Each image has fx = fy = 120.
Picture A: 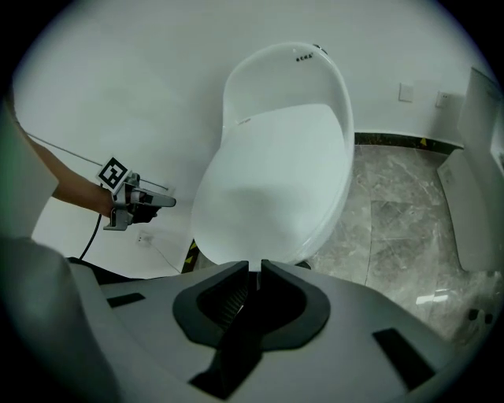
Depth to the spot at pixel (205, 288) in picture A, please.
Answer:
About 5.8 cm from the camera.
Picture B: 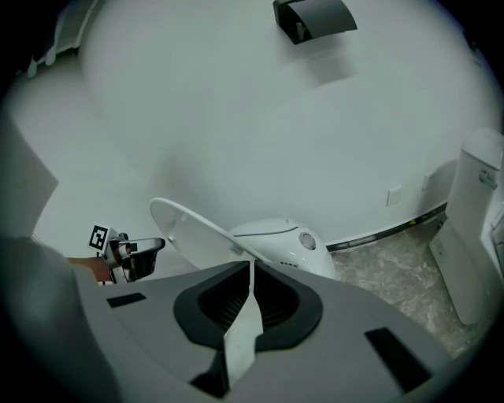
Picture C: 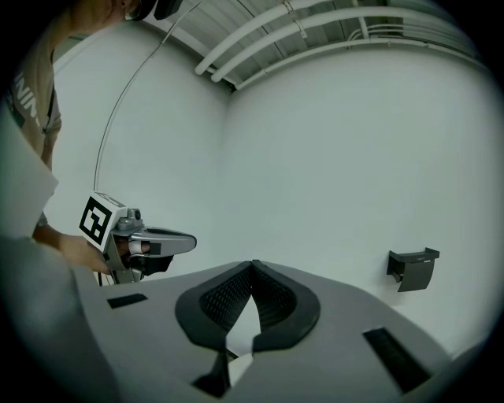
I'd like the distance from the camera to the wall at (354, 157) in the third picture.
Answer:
Around 40.5 cm.
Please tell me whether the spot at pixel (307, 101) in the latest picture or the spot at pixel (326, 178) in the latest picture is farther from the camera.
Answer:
The spot at pixel (307, 101) in the latest picture is farther.
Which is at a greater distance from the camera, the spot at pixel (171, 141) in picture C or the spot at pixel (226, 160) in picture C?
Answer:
The spot at pixel (226, 160) in picture C, it's more distant.
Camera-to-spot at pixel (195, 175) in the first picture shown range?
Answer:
76.8 cm from the camera.
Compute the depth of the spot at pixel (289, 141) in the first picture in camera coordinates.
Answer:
The spot at pixel (289, 141) in the first picture sits about 22.1 cm away.
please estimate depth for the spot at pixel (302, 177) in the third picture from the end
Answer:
Maybe 18.3 cm.
